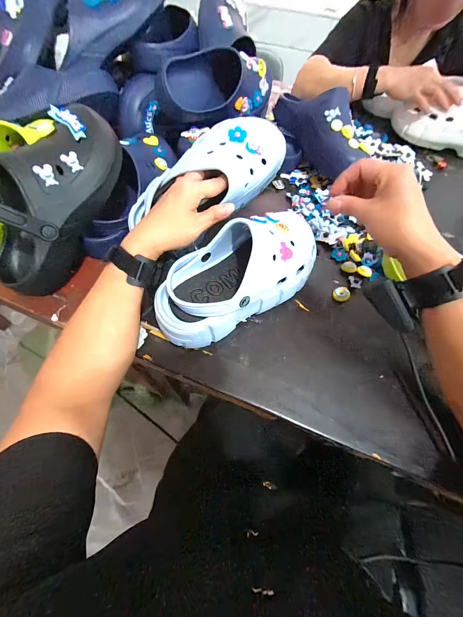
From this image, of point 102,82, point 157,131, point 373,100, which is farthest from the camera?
point 373,100

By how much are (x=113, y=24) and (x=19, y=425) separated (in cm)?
66.4

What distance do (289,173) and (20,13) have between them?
1.941 ft

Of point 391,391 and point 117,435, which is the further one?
point 117,435

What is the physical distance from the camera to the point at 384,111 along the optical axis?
65.8cm

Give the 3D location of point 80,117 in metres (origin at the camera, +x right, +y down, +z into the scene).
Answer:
(-0.209, -0.265, 0.324)

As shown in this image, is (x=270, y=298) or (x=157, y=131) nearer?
(x=270, y=298)

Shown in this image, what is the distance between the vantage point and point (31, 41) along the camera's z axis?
442 mm

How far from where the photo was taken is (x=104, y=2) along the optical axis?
422 mm

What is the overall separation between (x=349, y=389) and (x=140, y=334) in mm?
292

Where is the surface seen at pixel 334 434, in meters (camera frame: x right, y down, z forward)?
(0.125, 0.153, 0.298)

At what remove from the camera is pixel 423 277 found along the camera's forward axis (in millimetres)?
262

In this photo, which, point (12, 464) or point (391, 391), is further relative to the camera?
point (391, 391)

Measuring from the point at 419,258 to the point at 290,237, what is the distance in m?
0.144

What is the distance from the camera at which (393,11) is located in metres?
0.648

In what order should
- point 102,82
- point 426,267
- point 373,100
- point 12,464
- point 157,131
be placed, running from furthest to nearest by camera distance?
1. point 373,100
2. point 157,131
3. point 102,82
4. point 426,267
5. point 12,464

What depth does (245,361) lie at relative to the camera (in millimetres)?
329

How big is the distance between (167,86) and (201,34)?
0.710 ft

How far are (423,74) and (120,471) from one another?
4.988ft

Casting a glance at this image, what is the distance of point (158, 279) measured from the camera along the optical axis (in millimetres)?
313

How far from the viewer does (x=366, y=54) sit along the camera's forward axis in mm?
661

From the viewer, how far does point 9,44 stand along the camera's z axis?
0.434m

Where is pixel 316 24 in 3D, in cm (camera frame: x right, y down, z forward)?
(43.7, -146.8, 123.7)
